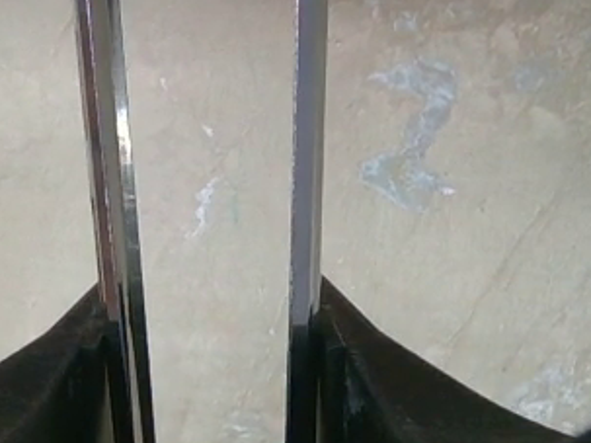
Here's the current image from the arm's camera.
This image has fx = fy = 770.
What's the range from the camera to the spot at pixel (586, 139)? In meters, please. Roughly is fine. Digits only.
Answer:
0.29
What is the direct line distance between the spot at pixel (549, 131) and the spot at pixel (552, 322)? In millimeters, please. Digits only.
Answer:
74
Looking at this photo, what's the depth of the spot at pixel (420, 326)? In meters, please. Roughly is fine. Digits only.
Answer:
0.32
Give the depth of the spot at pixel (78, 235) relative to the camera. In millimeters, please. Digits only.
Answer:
340
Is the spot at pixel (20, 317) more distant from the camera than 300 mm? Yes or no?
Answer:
yes
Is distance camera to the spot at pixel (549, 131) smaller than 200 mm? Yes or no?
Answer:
no
